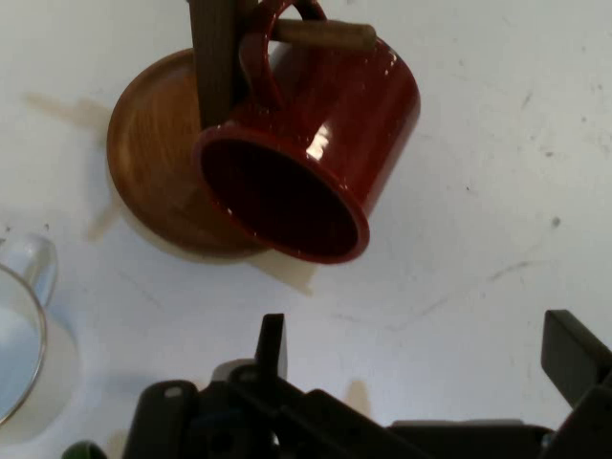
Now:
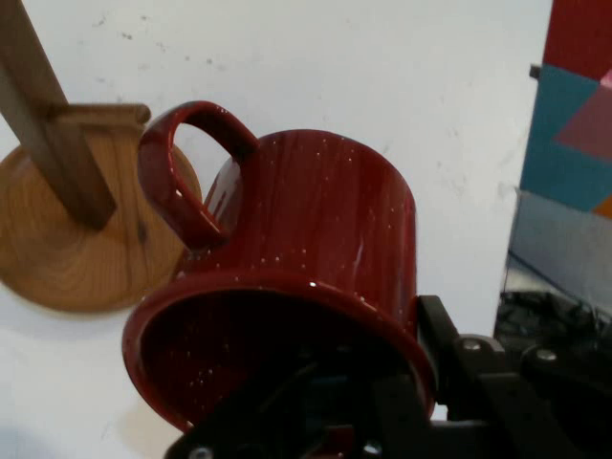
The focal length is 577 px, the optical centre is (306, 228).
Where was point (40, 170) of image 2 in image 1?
[201, 91]
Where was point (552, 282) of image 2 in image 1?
out of view
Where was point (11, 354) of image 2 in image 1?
[141, 290]
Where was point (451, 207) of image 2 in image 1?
[597, 166]
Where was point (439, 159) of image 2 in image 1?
[583, 113]
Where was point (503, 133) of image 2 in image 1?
out of view
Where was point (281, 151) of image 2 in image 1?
moved
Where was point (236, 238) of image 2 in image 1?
moved
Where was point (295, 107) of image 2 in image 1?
[429, 48]
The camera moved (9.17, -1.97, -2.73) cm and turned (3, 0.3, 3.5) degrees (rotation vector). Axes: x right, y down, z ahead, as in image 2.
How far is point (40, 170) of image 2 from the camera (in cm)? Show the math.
Match in image 1: (201, 91)
Lens distortion: small
Corrected for the turn = (201, 91) rotated by (-3, -0.3, -3.5) degrees = (192, 129)
Disparity in x = 192 - 40 = 152 px
Pixels from centre = 192 - 306 = -114 px
Depth = (focal length × move right - pixels from centre × move ahead) / disparity = (577 × 9.17 - (-114) × (-2.73)) / 152 = (5291.09 - 311.22) / 152 = 4979.87 / 152 = 32.8 cm
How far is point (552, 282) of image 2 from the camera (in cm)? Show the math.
Match in image 1: out of view, so can't triangulate
Depth by eye ≈ 106.9 cm
